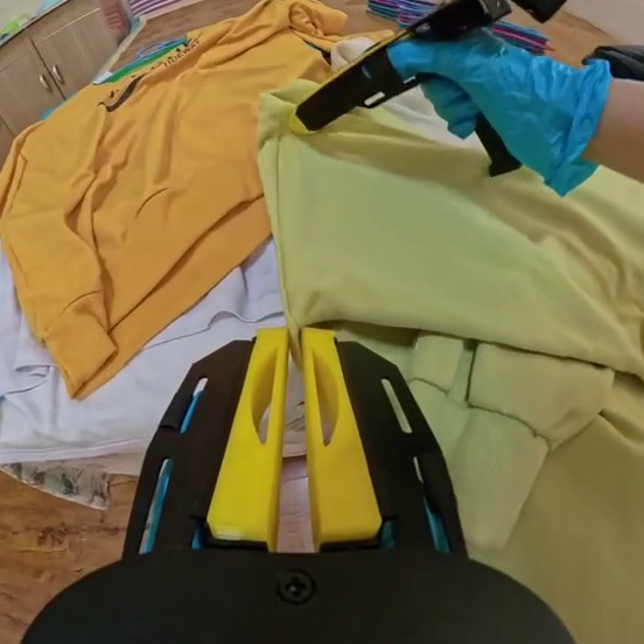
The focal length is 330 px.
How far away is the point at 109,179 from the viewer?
0.344 m

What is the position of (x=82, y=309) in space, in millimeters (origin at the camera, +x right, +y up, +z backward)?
(-220, 13, -253)

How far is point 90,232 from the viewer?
0.947 feet

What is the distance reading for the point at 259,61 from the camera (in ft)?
1.225

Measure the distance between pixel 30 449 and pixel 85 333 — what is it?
169mm

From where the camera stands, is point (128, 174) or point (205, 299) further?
point (128, 174)

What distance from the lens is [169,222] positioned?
11.16 inches

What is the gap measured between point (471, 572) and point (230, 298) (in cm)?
25.5

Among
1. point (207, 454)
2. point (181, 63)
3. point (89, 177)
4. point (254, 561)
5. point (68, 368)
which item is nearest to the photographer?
point (254, 561)

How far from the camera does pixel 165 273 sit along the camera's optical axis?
11.20 inches

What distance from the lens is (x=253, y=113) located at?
327 mm

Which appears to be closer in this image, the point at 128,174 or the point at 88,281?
the point at 88,281

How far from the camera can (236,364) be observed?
100mm

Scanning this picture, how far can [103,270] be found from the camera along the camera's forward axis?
28.6 cm

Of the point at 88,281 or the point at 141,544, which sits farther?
the point at 88,281

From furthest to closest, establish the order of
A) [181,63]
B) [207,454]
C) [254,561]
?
[181,63] > [207,454] > [254,561]

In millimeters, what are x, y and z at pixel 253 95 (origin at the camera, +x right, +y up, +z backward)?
(-80, 275, -338)

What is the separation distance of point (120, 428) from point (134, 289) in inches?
5.14

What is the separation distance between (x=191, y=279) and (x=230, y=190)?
0.096 metres

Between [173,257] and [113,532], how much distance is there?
37.90 inches

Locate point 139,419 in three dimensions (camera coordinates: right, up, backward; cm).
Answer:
(-15.7, -8.3, -24.7)

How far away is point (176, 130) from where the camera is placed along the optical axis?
1.106 ft

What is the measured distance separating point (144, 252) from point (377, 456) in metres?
0.296
